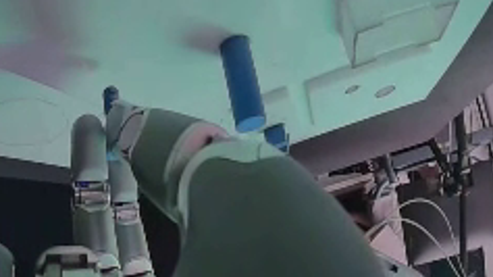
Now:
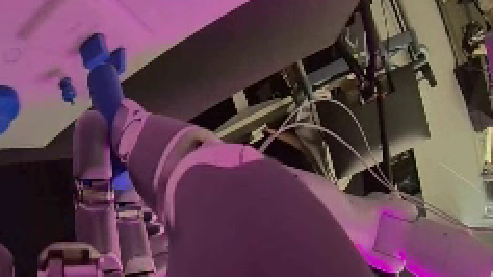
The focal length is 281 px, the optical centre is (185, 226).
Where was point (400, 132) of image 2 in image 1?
[475, 229]
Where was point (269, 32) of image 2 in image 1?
[385, 132]
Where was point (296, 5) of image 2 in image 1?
[414, 116]
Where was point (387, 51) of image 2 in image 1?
[470, 144]
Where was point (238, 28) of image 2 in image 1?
[366, 128]
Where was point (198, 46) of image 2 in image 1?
[332, 138]
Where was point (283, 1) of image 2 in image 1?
[406, 113]
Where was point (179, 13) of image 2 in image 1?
[338, 118]
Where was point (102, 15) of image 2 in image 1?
[292, 112]
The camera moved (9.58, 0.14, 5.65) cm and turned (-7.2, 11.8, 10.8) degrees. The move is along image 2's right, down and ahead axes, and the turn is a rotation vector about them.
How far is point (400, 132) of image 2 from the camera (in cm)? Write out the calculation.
Match in image 1: (475, 229)
Lens distortion: too large to triangulate
Depth by eye ≈ 122.0 cm
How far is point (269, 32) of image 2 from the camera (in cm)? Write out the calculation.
Match in image 1: (385, 132)
Lens distortion: too large to triangulate
Depth by eye ≈ 38.5 cm
